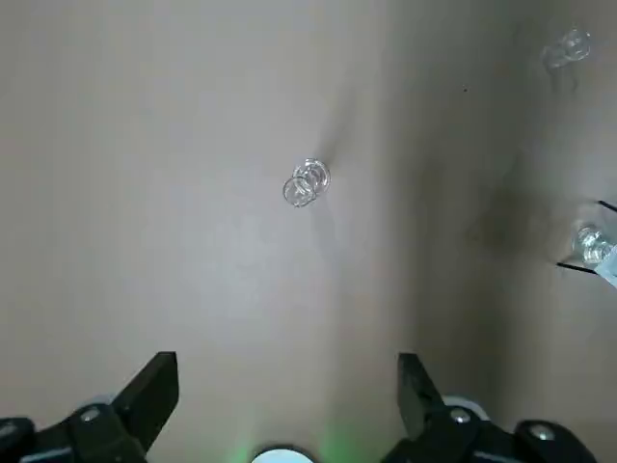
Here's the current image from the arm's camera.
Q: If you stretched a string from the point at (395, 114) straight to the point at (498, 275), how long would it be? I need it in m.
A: 0.316 m
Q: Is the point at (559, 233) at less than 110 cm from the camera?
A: yes
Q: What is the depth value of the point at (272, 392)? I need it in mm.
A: 685 mm
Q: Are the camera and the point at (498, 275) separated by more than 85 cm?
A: no
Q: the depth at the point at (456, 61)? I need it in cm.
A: 55.5 cm
